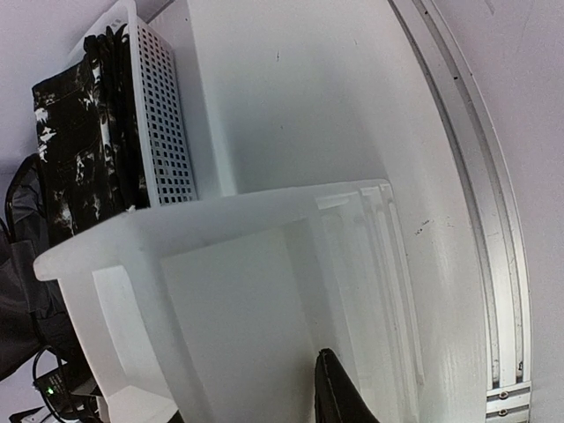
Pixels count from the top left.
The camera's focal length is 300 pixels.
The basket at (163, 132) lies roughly 0.294 m from the fingertips.
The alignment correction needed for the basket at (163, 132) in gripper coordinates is 0.123 m to the left and 0.027 m up.
